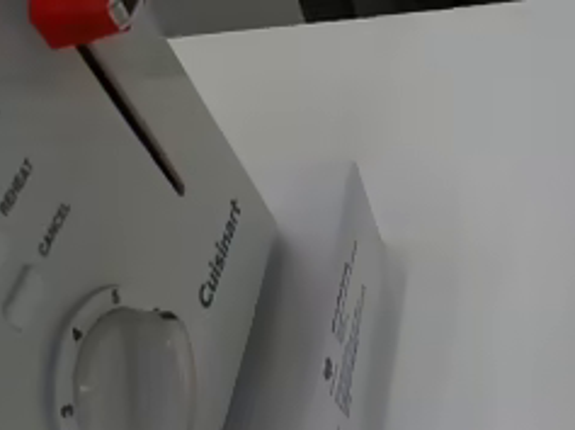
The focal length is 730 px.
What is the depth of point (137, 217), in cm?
19.9
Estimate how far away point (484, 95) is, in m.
0.400
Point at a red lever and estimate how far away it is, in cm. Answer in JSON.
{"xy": [66, 23], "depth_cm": 16.0}
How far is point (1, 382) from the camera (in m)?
0.154
